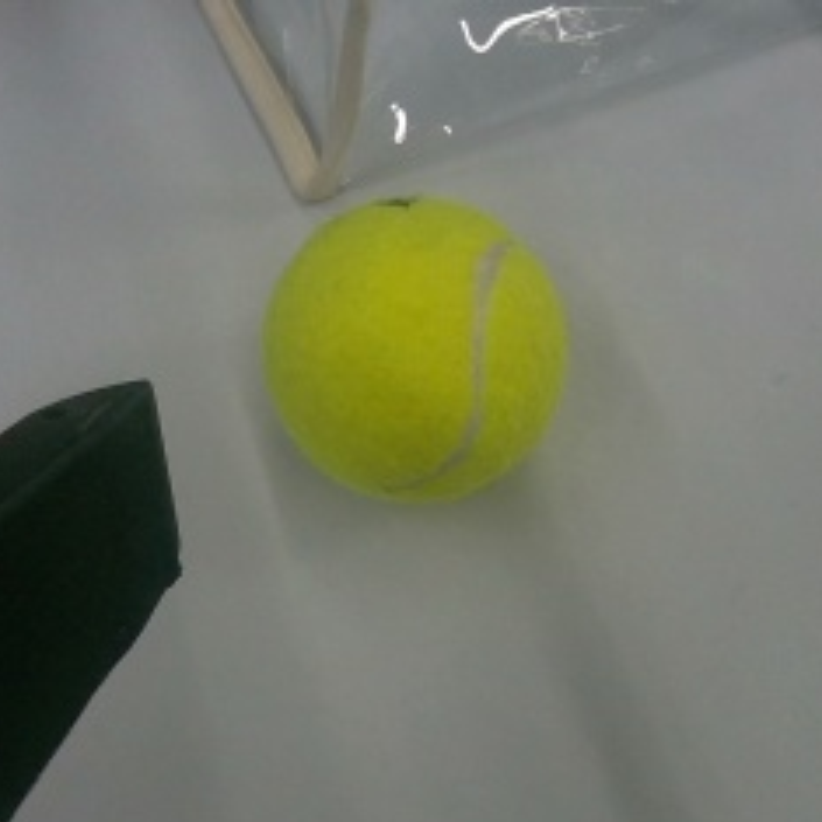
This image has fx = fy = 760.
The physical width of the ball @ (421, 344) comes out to 6.3 cm.
